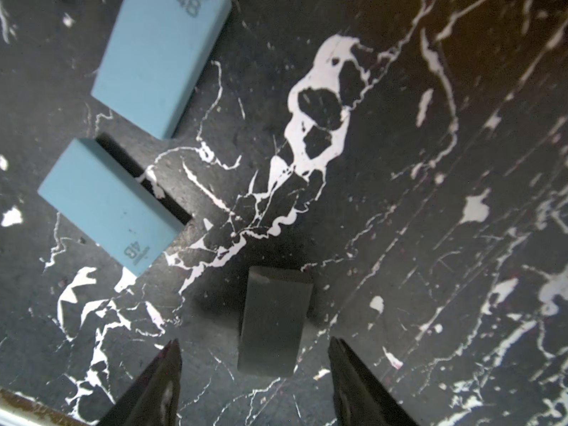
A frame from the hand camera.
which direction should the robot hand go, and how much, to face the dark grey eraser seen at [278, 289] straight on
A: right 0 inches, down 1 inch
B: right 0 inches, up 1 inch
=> B: right 0 inches, up 1 inch
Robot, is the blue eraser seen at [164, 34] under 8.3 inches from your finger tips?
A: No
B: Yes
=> B: Yes
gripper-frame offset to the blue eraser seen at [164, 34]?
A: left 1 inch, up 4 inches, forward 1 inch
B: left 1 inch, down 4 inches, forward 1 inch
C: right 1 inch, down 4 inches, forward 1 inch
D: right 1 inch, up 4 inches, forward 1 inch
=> A: left 1 inch, up 4 inches, forward 1 inch
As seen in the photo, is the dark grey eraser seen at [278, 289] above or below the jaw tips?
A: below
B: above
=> B: above
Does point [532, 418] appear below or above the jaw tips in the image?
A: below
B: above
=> A: below
